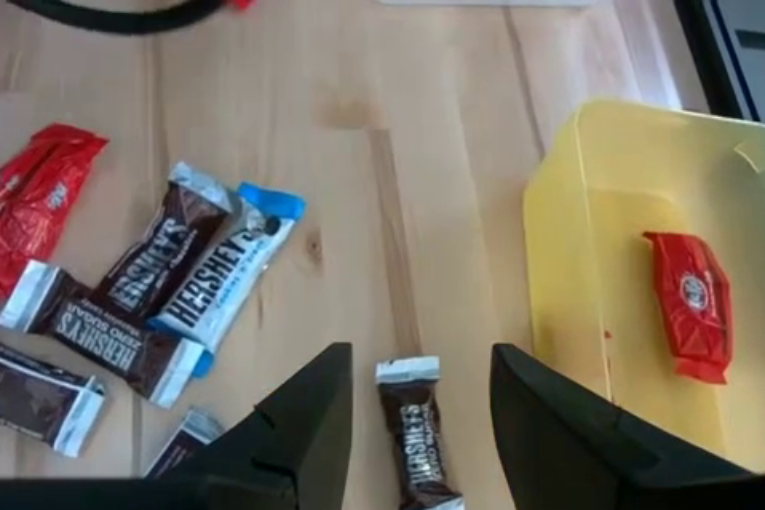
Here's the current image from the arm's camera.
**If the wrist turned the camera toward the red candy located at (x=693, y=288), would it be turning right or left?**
right

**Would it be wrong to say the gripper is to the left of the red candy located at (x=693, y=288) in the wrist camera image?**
no

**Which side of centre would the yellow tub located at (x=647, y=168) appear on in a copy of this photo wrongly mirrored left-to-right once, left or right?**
left

